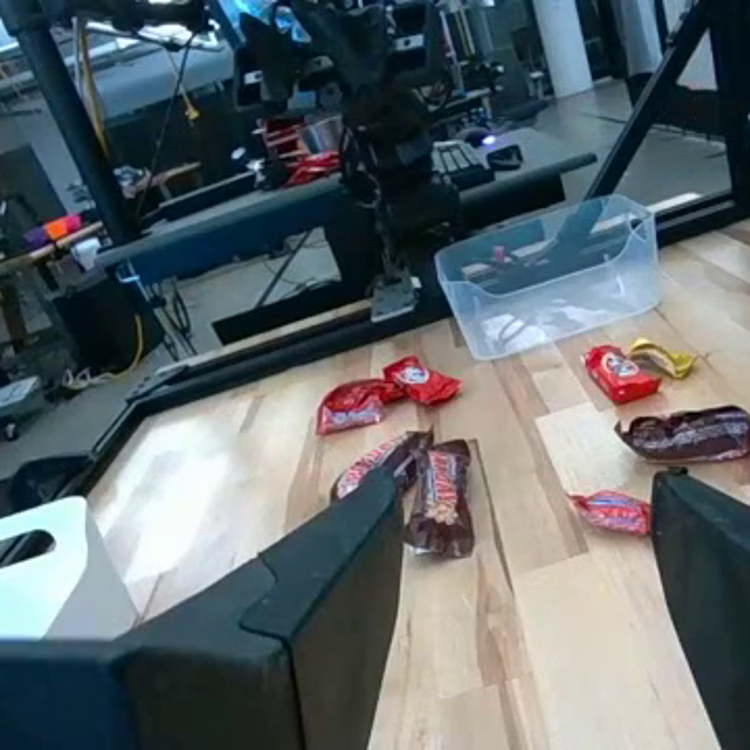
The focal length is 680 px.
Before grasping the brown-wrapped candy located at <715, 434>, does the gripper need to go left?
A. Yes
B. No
B
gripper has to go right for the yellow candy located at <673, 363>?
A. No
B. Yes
B
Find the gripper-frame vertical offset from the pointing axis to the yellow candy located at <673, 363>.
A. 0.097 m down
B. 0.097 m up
A
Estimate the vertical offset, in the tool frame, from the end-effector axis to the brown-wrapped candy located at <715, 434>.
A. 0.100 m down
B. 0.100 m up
A
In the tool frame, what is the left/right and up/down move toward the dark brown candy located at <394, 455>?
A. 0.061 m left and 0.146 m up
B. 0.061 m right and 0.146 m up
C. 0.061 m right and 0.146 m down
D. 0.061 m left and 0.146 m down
D
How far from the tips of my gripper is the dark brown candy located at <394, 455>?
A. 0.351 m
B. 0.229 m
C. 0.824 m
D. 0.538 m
A
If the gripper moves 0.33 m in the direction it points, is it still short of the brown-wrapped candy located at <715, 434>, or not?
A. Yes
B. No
B
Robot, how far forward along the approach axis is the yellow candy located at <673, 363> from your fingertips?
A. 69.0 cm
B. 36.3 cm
B
